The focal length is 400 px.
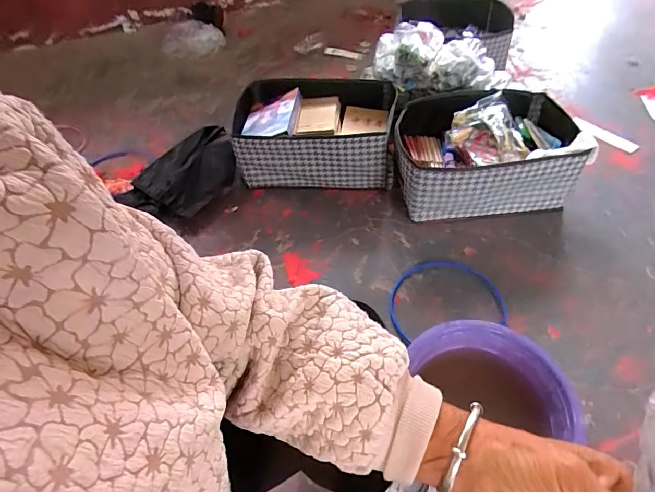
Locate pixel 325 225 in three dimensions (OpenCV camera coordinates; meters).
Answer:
(-0.006, -0.054, 1.069)

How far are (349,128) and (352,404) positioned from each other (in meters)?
1.069

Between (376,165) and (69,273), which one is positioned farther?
(376,165)

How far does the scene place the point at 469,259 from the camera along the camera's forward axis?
1.038m

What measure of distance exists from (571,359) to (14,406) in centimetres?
92.5

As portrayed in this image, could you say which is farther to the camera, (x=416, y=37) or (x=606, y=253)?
(x=416, y=37)

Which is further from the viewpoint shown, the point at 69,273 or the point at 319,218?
the point at 319,218

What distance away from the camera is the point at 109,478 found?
0.497 ft

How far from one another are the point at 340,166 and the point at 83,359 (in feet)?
3.195

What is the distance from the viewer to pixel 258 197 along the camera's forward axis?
3.796ft

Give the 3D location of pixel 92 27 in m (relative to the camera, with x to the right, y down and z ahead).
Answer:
(-1.073, -0.997, 1.826)

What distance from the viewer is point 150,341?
0.661ft

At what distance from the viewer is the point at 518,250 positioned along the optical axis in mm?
1041

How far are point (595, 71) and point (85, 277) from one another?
207.7 centimetres

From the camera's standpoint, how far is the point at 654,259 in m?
0.973

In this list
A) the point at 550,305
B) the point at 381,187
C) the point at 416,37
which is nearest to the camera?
the point at 550,305

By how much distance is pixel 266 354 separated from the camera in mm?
282

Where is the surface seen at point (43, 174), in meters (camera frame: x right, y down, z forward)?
(-0.105, -0.026, 0.147)

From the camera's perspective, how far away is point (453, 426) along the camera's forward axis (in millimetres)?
262

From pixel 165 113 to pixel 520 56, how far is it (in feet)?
5.583

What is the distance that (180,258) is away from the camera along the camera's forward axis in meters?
0.253

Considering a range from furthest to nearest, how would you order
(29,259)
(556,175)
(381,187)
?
1. (381,187)
2. (556,175)
3. (29,259)

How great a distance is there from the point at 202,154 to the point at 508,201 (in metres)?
0.895
